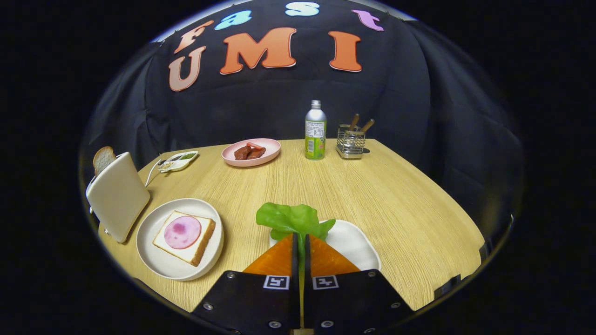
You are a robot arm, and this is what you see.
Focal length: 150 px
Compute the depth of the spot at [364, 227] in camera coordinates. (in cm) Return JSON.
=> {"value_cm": 22.9}
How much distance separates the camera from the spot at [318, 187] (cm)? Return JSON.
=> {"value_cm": 34.1}
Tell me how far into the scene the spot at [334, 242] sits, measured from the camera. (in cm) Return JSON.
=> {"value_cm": 19.4}
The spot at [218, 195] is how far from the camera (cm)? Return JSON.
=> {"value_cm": 30.9}
